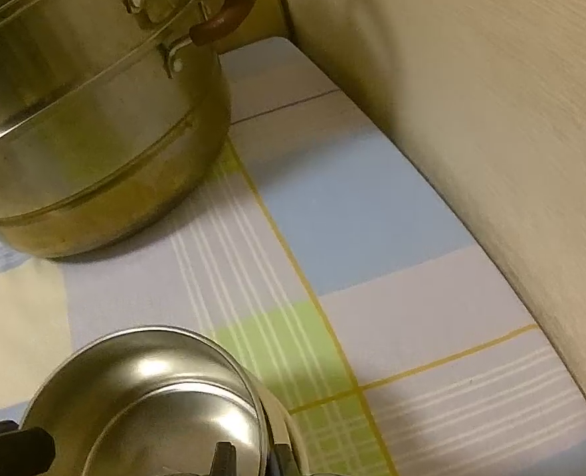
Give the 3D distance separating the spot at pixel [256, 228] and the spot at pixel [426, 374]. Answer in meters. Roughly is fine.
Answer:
Approx. 0.17 metres
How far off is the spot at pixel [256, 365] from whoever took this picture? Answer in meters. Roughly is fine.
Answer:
Approx. 0.29 metres
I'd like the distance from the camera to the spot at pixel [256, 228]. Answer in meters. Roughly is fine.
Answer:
Approx. 0.37 metres
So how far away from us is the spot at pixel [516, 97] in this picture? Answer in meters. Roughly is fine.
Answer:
Approx. 0.24 metres
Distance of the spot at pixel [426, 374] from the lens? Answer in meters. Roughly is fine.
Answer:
Approx. 0.27 metres
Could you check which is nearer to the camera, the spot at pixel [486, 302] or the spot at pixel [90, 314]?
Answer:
The spot at pixel [486, 302]
